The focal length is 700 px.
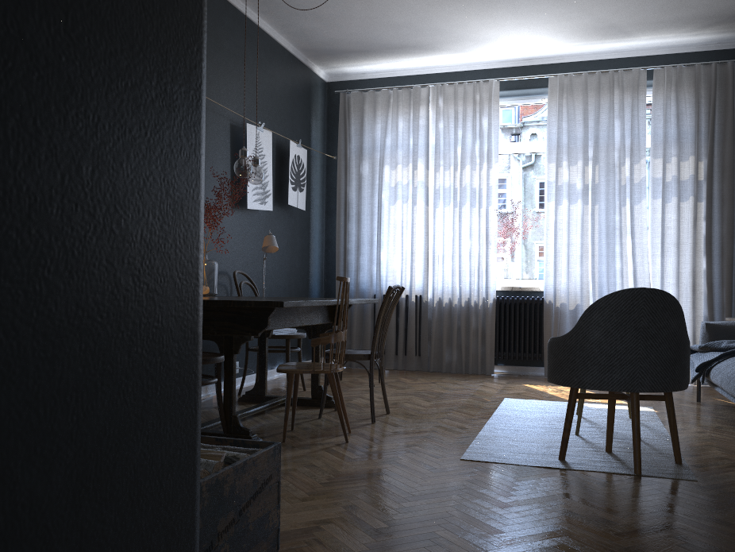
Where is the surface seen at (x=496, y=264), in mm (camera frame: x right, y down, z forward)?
(1217, -104, 6678)

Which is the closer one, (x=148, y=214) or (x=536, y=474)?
(x=148, y=214)

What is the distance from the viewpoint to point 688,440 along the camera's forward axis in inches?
150

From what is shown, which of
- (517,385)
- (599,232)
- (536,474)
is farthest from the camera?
(599,232)

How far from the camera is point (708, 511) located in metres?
2.55

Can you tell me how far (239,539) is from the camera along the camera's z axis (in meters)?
1.82

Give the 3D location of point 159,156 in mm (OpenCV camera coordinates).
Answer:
(-396, -226, 1333)

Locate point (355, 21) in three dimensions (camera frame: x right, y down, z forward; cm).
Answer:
(-10, -210, 585)

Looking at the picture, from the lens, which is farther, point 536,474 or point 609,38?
point 609,38

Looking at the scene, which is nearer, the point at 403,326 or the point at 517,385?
the point at 517,385

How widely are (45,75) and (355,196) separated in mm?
6042

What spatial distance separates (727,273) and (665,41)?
2.09 metres

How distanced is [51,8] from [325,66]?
20.3 feet

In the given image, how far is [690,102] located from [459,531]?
5215 mm

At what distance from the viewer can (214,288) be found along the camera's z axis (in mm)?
4488

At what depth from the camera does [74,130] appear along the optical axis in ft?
3.64

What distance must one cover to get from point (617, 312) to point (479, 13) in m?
3.46

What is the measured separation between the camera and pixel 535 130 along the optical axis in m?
6.96

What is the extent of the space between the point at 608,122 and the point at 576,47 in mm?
742

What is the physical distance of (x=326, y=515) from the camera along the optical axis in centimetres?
242

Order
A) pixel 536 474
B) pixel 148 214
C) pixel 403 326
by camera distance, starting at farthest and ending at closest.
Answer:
pixel 403 326, pixel 536 474, pixel 148 214

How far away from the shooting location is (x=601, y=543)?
7.21 feet

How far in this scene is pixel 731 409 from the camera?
192 inches
